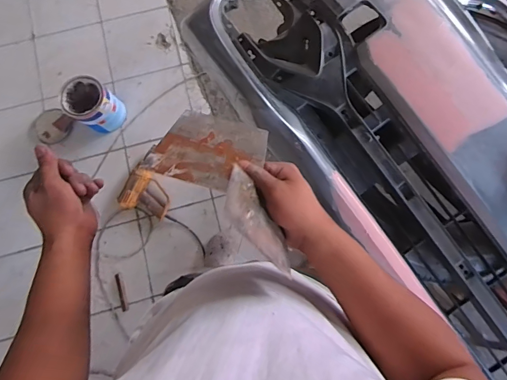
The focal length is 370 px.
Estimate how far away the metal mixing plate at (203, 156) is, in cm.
46.8
